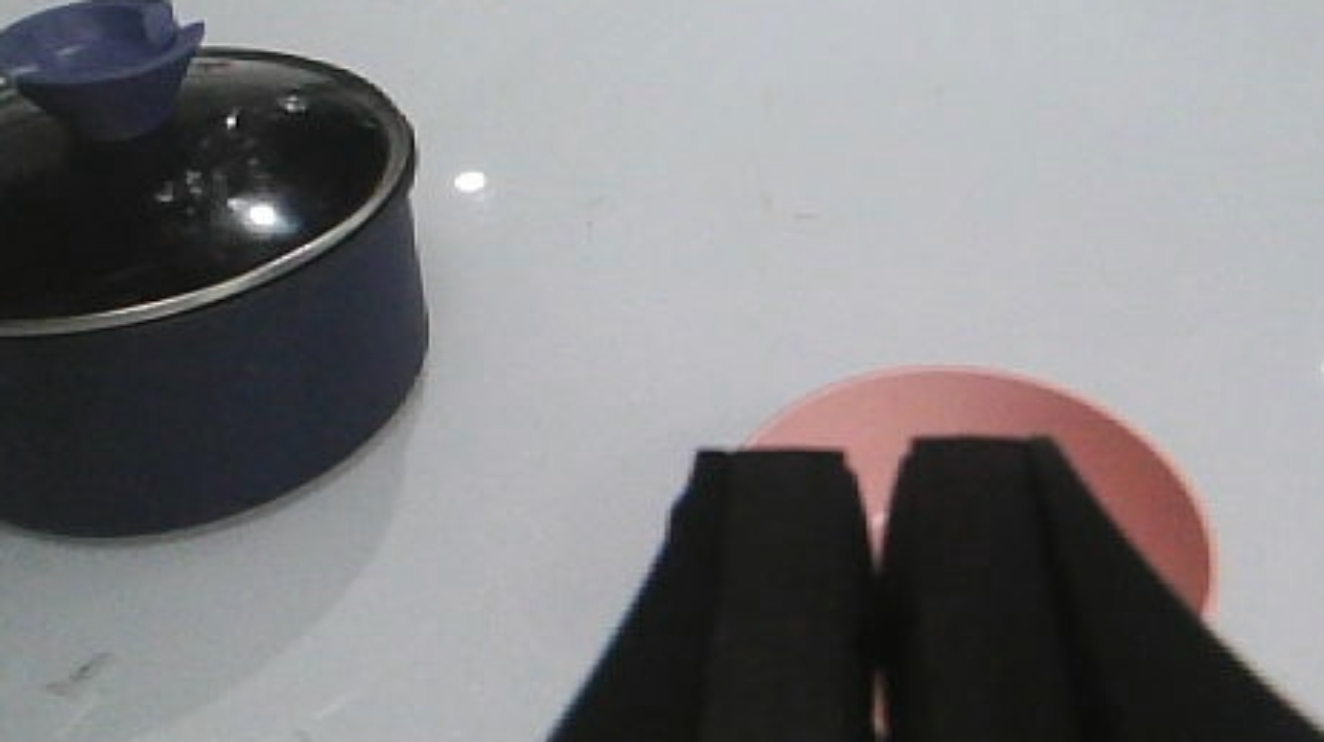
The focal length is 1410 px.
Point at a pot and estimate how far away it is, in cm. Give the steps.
Location: (177, 286)
Opposite edges: (178, 30), (178, 527)
Size in pixels = 527 - 30 = 497 px
Physical size ~ 15.2 cm
Distance = focal length * physical size / size in pixels = 1410 * 15.2 / 497 = 43.1 cm
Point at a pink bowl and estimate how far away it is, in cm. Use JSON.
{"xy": [867, 415], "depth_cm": 41.7}
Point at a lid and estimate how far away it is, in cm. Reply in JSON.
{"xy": [61, 228], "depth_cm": 41.3}
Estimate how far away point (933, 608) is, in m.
0.087
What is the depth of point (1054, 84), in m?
0.718
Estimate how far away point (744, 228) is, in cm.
59.7
